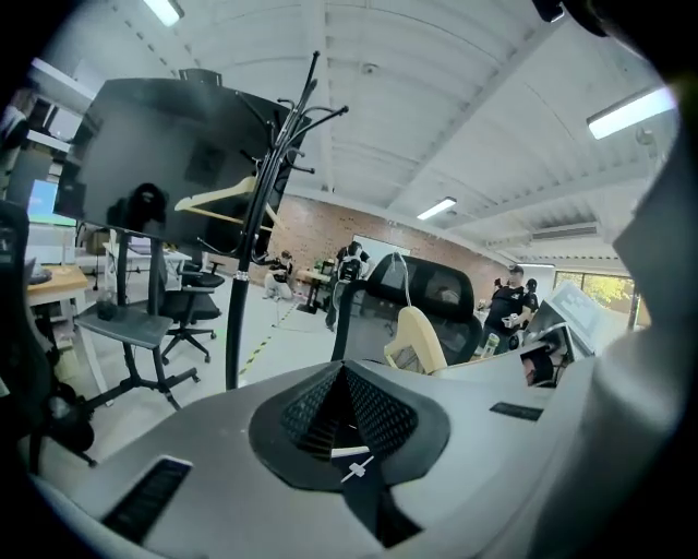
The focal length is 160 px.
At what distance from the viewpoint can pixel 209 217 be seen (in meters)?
0.368

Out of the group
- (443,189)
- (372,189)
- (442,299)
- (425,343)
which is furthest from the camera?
(372,189)

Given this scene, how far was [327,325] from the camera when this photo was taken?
2.712 m

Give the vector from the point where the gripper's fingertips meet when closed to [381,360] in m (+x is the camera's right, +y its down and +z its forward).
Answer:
(0.114, 0.250, 0.423)

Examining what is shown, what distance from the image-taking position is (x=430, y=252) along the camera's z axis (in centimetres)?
420.8

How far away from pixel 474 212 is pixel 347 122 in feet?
10.664

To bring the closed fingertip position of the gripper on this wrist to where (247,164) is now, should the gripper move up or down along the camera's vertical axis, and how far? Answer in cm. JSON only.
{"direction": "up", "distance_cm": 46.9}

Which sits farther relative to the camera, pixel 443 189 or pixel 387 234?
pixel 387 234

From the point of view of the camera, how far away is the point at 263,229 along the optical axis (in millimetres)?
589

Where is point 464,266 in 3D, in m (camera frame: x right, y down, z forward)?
(3.534, -0.229, 4.334)

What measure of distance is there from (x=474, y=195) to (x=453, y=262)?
7.326 ft

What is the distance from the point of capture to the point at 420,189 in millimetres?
2978

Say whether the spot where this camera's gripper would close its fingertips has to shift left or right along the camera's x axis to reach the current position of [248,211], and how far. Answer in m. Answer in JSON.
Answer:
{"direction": "left", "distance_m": 0.295}

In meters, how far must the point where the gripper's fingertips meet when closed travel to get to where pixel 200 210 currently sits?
0.499

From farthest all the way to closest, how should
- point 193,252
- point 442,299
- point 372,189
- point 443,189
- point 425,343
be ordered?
point 372,189 > point 443,189 > point 193,252 > point 442,299 > point 425,343

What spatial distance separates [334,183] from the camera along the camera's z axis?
360.9cm

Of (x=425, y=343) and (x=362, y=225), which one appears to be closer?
(x=425, y=343)

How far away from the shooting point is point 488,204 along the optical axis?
2561 mm

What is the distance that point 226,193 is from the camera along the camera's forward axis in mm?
376

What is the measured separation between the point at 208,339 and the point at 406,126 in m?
3.338

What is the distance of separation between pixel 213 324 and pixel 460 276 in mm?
2354

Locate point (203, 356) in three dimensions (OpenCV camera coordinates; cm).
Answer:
(-126.3, 72.5, 109.0)

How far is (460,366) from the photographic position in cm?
10.4

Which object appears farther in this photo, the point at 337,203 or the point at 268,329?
the point at 337,203

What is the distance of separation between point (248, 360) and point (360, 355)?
134.2 centimetres

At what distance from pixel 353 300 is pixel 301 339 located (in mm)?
1757

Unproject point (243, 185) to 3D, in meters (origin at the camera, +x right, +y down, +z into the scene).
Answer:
(-0.312, -0.272, 0.416)
